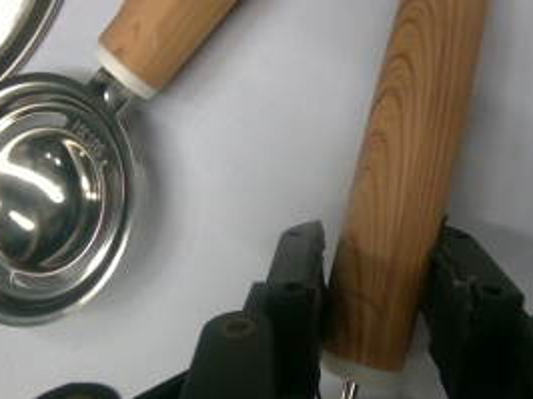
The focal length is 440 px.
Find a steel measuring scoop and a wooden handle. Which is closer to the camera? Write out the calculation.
Steel measuring scoop: at (31, 199), depth ≈ 12.9 cm
Wooden handle: at (419, 103), depth ≈ 8.4 cm
Compare the depths: 8.4 < 12.9
Closer: wooden handle
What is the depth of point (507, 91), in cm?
10.9
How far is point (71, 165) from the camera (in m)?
0.125
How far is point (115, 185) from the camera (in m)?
0.122
